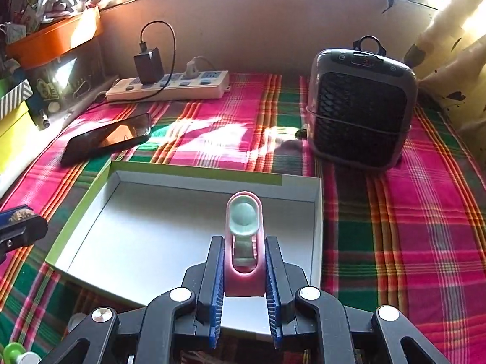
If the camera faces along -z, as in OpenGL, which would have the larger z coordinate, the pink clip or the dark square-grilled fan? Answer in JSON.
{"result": "the pink clip"}

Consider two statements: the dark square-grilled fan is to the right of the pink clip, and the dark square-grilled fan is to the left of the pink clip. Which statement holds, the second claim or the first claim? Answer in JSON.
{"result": "the first claim"}

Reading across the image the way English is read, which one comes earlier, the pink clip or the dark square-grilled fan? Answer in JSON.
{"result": "the pink clip"}

